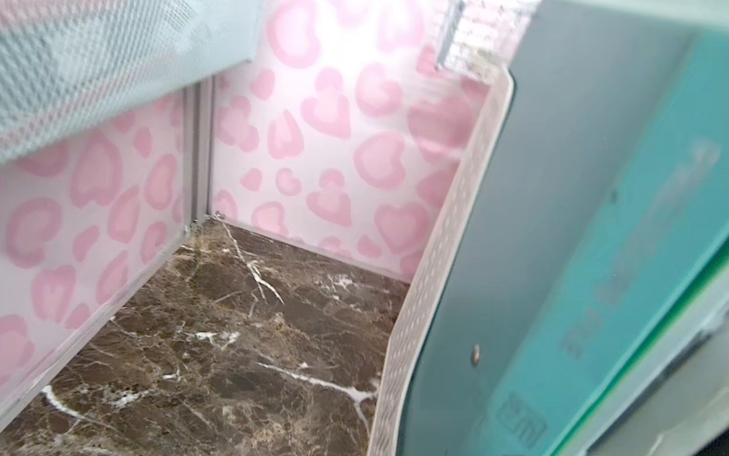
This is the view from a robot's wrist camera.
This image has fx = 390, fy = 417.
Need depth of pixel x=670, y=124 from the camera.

10.5 cm

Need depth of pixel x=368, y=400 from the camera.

37.3 cm

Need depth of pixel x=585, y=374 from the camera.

11.4 cm

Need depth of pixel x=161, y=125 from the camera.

45.1 cm

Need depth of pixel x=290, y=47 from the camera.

47.5 cm

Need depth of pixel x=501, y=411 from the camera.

14.2 cm

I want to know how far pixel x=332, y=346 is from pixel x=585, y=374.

32.8 cm

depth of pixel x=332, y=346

41.6 cm

